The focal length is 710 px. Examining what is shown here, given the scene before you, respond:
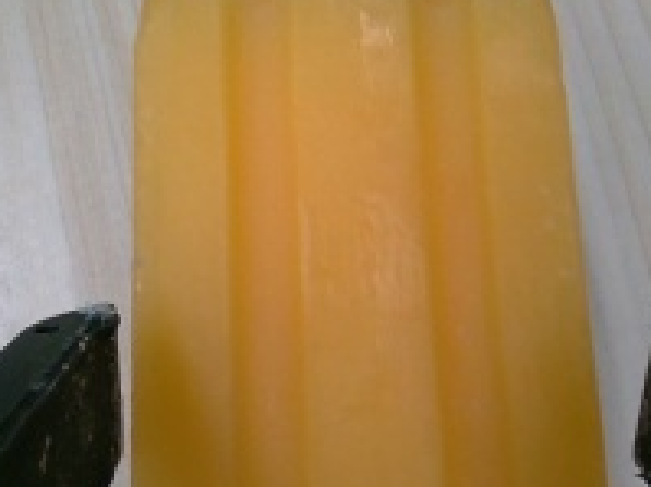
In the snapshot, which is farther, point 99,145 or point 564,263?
point 99,145

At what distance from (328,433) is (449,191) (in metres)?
0.04

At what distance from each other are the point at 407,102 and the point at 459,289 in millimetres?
31

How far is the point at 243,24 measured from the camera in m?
0.12

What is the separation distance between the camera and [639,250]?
0.676ft

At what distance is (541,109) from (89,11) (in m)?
0.15

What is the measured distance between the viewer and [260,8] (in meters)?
0.12

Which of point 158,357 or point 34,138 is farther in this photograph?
point 34,138

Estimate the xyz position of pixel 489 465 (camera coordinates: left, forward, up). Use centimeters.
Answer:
(-2.5, 10.5, -3.4)

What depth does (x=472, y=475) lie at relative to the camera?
105mm

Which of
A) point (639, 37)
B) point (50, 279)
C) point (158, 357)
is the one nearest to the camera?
point (158, 357)

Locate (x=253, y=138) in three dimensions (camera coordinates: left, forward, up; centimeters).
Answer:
(1.2, 11.8, 1.7)

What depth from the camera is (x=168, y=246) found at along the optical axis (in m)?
0.12

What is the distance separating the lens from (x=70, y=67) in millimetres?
207

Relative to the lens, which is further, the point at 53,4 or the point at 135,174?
the point at 53,4

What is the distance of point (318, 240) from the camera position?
0.367ft

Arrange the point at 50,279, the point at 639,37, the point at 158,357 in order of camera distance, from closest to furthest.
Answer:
the point at 158,357 < the point at 50,279 < the point at 639,37

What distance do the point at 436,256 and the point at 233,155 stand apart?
3.7 centimetres

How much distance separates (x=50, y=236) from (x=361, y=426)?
12.4cm

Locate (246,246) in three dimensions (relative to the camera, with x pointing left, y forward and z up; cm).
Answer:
(1.3, 11.4, -0.1)

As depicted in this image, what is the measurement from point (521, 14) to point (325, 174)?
0.144 ft

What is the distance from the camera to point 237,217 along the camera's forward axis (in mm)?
116

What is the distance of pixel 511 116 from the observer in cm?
11.8
